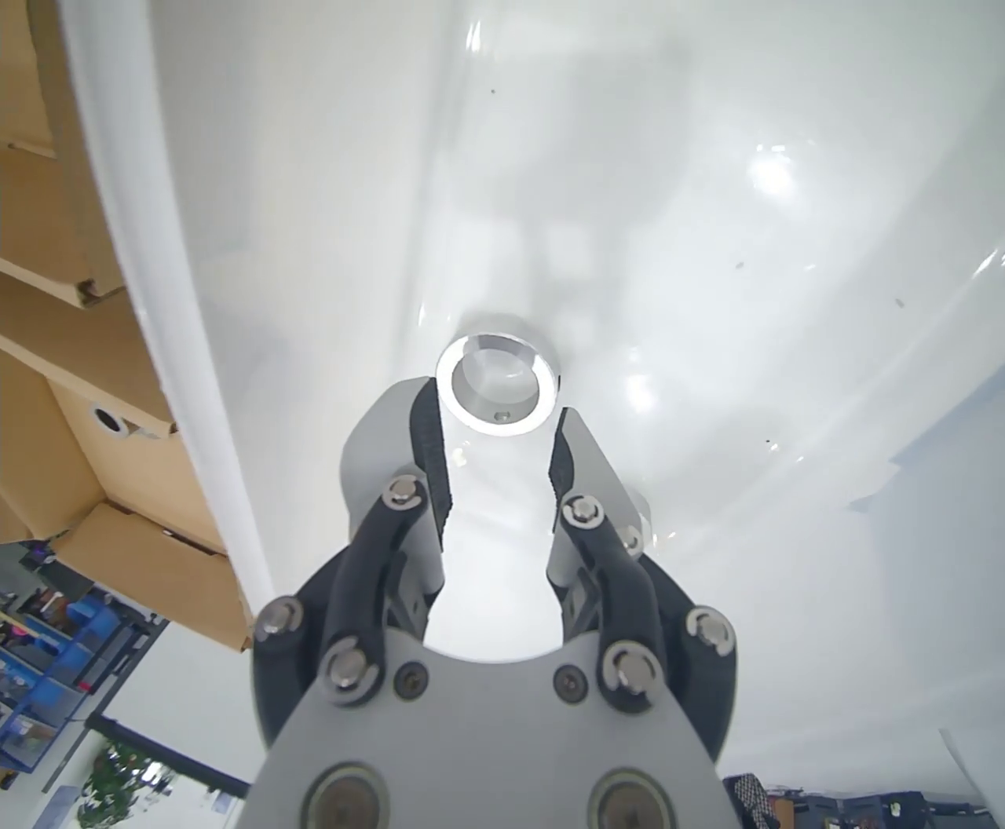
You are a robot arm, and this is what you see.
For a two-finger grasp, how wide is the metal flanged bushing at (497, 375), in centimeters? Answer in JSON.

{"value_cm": 5.1}

